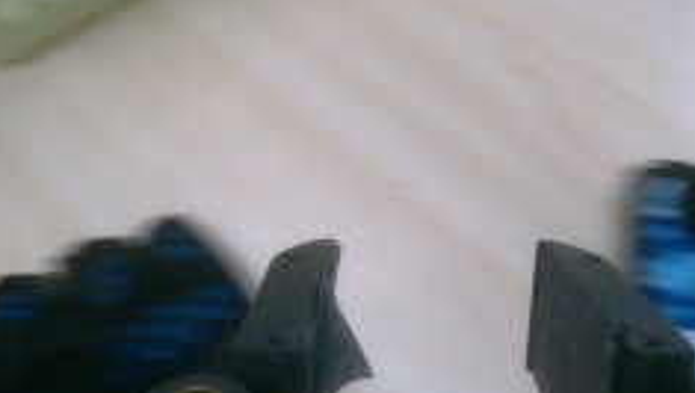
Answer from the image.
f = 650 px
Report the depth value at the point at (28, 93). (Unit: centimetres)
about 25.0 cm

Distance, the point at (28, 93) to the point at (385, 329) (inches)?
about 6.6 in

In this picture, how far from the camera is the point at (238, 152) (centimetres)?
about 22.4 cm

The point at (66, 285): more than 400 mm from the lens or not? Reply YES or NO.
NO

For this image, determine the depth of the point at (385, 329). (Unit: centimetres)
about 17.9 cm

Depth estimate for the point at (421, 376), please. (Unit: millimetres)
about 169 mm

